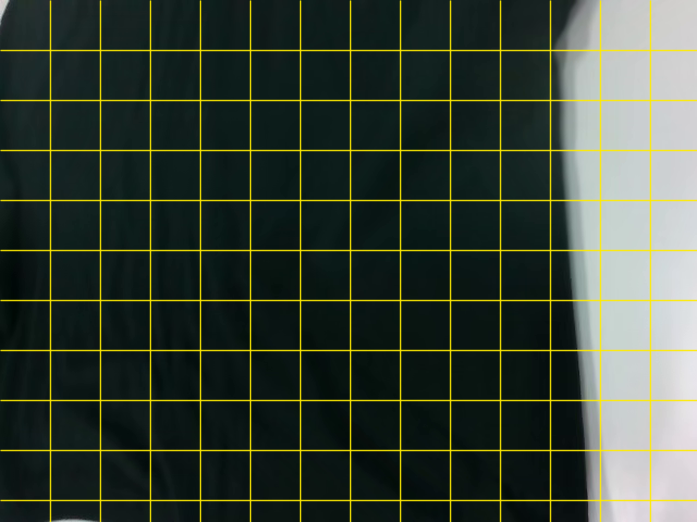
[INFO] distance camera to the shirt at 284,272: 12.6 in
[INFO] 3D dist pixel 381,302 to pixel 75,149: 11.3 in
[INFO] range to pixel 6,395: 17.3 in
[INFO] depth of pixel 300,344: 12.0 in
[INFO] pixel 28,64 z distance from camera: 20.9 in
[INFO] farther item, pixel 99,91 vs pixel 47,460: pixel 99,91
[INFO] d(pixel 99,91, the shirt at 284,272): 9.1 in
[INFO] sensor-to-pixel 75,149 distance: 18.1 in
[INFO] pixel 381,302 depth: 11.1 in
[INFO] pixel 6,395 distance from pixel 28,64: 10.4 in
